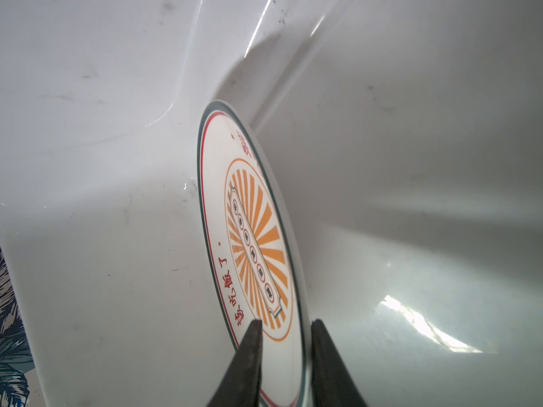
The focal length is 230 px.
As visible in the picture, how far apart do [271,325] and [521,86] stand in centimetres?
14.1

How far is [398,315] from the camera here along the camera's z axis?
10.5 cm

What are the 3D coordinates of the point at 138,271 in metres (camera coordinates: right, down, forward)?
(-0.115, 0.055, 0.208)

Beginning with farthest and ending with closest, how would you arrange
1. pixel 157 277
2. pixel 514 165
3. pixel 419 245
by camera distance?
pixel 157 277 → pixel 419 245 → pixel 514 165

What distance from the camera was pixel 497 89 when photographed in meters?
0.06

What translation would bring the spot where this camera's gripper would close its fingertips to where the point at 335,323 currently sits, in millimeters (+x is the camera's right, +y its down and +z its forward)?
(35, 20, 44)

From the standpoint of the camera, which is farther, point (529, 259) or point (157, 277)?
point (157, 277)

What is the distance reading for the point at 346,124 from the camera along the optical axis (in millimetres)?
98

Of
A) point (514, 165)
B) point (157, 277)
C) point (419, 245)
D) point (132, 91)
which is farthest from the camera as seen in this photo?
point (157, 277)

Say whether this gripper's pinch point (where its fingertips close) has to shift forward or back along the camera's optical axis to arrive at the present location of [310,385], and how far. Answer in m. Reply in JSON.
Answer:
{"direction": "back", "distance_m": 0.019}

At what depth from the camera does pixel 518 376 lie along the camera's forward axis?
7.7 centimetres

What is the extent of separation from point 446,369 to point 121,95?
0.673ft

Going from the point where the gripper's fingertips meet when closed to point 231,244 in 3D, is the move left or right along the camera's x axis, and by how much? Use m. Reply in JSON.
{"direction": "left", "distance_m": 0.034}

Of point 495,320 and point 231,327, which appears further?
point 231,327

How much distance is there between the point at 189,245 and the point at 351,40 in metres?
0.21

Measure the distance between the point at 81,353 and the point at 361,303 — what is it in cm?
20.0

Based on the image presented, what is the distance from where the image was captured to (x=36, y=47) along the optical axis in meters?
0.10

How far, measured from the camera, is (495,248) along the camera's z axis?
0.07m

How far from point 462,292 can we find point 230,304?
0.15 metres

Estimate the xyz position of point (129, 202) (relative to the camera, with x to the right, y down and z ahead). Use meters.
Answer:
(-0.126, -0.001, 0.213)

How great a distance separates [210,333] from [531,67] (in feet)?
0.85

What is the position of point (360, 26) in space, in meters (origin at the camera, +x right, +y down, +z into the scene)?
(0.034, -0.064, 0.084)

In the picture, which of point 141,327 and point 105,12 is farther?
point 141,327

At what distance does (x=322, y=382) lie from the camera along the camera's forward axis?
64 mm

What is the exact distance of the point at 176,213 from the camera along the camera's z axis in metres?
0.23

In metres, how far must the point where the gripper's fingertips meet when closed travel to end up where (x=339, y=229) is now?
0.05

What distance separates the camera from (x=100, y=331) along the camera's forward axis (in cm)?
18.4
